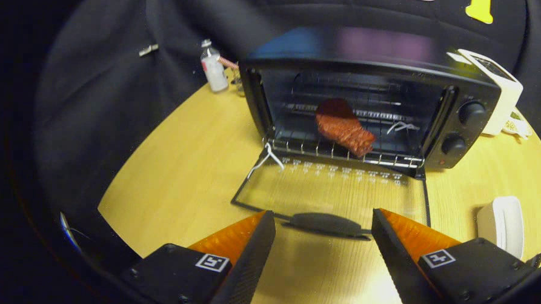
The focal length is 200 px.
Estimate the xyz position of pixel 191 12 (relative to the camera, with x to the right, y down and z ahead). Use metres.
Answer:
(-0.397, -0.640, 0.587)

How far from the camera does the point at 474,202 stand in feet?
0.589

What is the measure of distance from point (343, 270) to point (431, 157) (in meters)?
0.224

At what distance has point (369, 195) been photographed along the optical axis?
0.260 metres

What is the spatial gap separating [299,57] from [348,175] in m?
0.210

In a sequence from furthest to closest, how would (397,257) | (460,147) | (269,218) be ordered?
(460,147), (269,218), (397,257)

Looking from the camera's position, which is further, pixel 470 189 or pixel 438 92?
pixel 470 189

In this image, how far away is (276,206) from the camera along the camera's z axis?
291 millimetres

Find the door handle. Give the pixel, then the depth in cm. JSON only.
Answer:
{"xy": [326, 224], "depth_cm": 21.0}

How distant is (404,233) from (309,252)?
169 mm

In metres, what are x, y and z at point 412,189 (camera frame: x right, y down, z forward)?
(0.209, 0.072, 0.242)

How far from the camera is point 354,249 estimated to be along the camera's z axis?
0.212 m

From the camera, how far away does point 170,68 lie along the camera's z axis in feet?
2.481

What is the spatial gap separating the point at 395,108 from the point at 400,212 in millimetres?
219

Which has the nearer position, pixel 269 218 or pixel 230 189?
pixel 269 218

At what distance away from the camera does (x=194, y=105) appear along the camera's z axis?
1.945 feet

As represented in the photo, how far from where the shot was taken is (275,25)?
2.036 ft

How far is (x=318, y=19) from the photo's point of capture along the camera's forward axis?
552 millimetres

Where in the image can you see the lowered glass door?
(332,189)
